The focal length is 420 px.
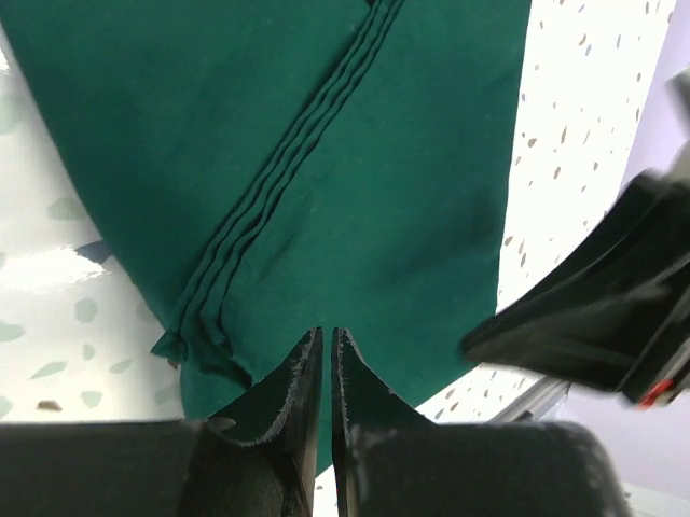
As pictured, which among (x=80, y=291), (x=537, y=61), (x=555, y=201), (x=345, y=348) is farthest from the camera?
(x=555, y=201)

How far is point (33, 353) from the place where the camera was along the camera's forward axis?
6.91 inches

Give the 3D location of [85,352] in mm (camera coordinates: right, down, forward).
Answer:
(-122, 42, 190)

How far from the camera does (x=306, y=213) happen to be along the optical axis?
197mm

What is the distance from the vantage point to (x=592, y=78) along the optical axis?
0.485 meters

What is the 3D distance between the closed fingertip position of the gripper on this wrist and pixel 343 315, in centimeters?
8.3

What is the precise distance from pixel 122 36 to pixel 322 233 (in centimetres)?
11.1

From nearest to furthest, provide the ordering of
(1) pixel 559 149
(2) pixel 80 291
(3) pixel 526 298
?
1. (2) pixel 80 291
2. (3) pixel 526 298
3. (1) pixel 559 149

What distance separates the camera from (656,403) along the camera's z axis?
0.203 metres

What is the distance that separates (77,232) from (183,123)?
66 mm

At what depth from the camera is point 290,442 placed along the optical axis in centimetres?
5.4

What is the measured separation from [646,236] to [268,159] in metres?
0.172

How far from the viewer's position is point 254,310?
19.0cm

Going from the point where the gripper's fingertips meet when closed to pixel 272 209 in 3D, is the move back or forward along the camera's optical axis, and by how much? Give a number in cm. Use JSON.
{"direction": "forward", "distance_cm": 3.9}

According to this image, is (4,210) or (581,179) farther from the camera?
(581,179)

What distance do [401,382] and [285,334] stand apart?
4.25 inches

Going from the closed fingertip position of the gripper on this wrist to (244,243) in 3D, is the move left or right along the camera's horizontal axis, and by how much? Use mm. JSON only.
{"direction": "left", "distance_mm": 38}

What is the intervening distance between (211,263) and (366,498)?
153mm

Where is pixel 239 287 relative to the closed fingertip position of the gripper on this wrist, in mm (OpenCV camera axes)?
(-40, -14, 33)

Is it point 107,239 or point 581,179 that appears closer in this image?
point 107,239

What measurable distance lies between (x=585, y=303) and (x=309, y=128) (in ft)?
0.492

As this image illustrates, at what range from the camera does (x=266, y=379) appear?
0.096 meters

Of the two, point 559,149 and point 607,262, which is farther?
point 559,149

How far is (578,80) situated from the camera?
0.461 meters

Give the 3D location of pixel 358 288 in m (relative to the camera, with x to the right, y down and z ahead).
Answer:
(0.004, 0.014, 0.234)

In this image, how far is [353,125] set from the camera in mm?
205

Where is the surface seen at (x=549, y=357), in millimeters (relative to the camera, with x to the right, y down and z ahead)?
(100, 48, 212)
